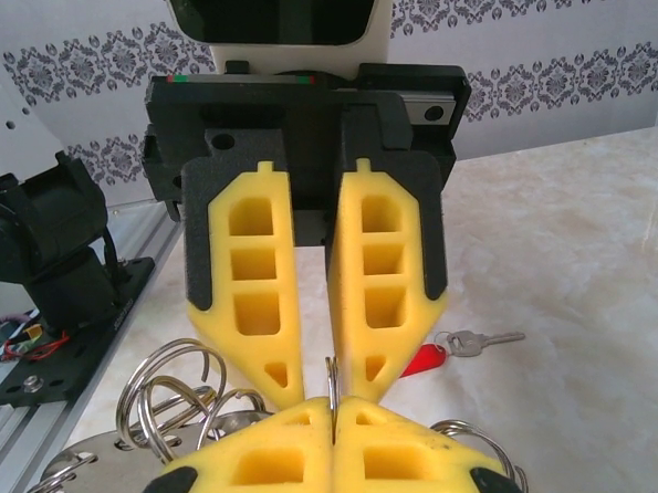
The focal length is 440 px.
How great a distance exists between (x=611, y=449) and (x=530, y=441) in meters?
0.039

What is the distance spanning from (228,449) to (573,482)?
217 mm

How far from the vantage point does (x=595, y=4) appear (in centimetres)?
58.4

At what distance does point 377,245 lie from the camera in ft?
0.360

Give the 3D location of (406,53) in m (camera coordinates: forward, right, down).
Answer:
(0.606, 0.108, -0.268)

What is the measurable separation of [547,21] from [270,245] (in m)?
0.656

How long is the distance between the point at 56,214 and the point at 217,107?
0.284 meters

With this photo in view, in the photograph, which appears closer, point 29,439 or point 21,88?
point 29,439

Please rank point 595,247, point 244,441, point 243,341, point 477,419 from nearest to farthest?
point 244,441 → point 243,341 → point 477,419 → point 595,247

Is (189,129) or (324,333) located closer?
(189,129)

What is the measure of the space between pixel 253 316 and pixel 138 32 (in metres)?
0.606

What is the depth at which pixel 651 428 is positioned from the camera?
22.9 centimetres

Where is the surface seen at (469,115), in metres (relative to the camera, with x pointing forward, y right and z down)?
(0.649, 0.210, -0.195)

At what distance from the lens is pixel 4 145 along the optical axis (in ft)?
1.025

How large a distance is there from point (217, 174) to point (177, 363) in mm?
273

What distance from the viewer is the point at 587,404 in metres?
0.248

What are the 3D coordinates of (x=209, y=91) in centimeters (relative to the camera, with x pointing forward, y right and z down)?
(12.0, -3.3, -4.2)

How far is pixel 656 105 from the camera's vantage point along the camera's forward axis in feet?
2.131

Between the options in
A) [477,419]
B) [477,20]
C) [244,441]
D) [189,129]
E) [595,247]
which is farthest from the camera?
[477,20]

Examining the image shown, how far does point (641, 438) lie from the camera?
0.739ft

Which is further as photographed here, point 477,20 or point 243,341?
point 477,20

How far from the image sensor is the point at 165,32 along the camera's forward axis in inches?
22.81

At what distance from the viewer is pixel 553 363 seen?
279 millimetres
